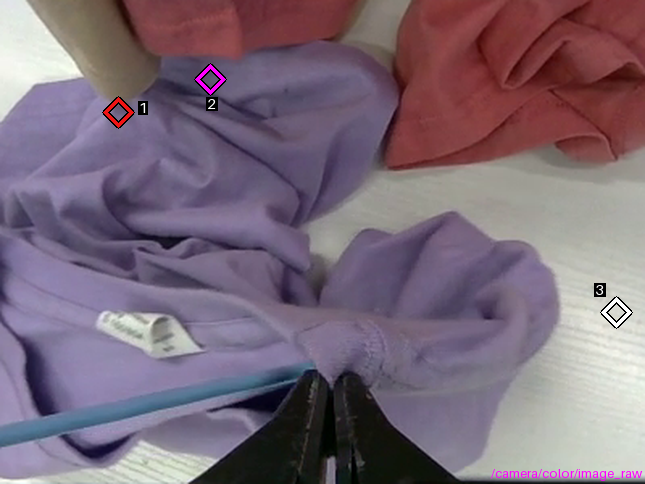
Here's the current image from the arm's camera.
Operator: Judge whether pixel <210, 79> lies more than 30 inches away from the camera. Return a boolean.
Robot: False
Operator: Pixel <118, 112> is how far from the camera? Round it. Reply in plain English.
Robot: Around 12 inches.
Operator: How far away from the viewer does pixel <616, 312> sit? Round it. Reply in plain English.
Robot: Somewhere near 12 inches.
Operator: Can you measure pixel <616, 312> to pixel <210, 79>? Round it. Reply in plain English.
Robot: Just about 9 inches.
